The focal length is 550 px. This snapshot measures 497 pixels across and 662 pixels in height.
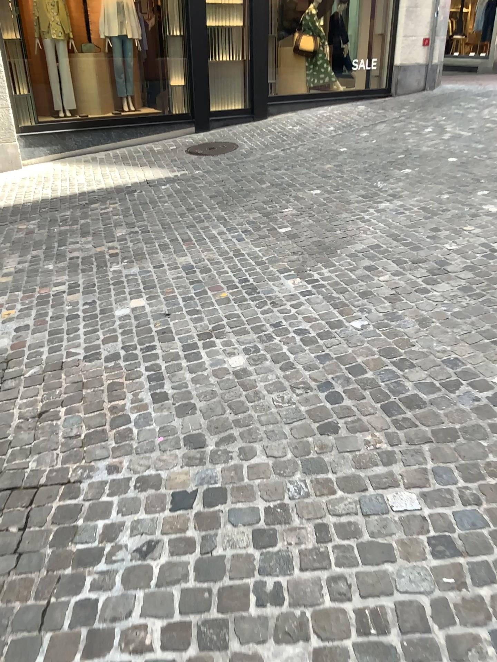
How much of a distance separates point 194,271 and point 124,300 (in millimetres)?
572

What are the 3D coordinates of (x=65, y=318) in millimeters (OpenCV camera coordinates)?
(-1158, -36, 3502)

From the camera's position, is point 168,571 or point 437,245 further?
point 437,245

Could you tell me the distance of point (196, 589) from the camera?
164 centimetres

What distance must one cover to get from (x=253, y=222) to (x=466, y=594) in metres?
3.65

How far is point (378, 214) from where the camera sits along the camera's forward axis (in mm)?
4559

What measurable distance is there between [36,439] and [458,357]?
1955mm

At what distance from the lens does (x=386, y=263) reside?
368 cm

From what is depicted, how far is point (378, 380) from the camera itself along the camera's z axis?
2518mm

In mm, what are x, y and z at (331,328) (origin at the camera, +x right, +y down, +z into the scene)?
(454, 25, 2992)

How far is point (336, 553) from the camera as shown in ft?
5.58

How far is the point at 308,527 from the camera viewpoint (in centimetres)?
181

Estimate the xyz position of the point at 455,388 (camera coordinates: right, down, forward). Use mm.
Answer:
(904, 279, 2398)

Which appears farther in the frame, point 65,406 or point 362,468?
point 65,406

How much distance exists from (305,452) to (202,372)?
2.57 ft

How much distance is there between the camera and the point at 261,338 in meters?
2.97

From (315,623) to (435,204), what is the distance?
388 centimetres

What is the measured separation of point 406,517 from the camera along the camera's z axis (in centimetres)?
180

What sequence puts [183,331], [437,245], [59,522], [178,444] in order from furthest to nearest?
[437,245] → [183,331] → [178,444] → [59,522]

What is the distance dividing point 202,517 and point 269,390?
775 mm

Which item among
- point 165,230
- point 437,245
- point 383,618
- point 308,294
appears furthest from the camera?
point 165,230

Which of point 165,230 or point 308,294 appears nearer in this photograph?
point 308,294

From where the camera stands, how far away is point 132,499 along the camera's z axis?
2.02 meters
